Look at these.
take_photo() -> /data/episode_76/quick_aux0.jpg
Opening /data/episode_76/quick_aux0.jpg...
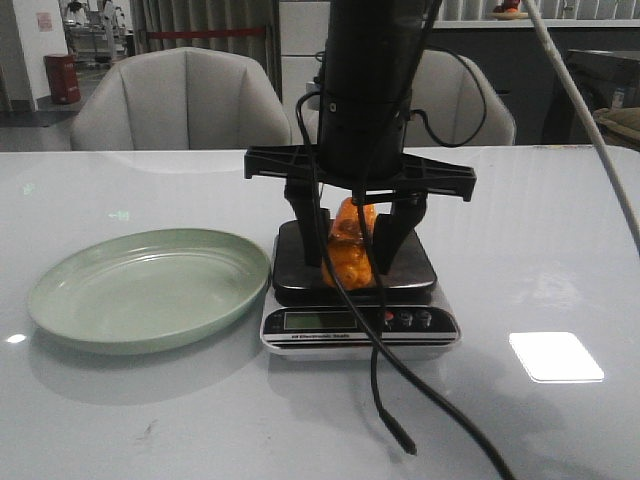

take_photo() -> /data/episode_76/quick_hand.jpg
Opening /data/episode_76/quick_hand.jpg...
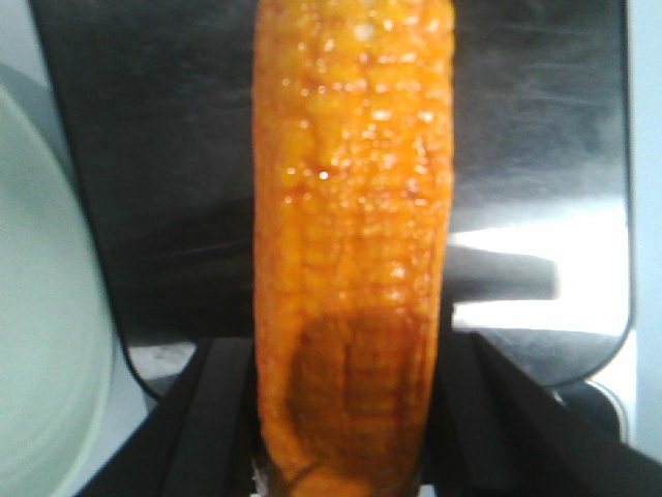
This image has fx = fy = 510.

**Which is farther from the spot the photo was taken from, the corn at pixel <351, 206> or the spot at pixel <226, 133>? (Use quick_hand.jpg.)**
the spot at pixel <226, 133>

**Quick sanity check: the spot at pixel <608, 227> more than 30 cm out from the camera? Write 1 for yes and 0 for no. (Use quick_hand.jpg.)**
0

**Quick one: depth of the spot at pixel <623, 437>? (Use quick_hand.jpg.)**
15.1 cm

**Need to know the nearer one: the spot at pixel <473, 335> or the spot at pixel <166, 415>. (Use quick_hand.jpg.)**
the spot at pixel <166, 415>

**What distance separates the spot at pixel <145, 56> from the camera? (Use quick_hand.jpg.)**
12.4 cm

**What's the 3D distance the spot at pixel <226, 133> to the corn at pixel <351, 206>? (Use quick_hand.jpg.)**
5.3 cm

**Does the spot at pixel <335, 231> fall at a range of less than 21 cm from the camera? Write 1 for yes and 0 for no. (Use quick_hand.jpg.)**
1

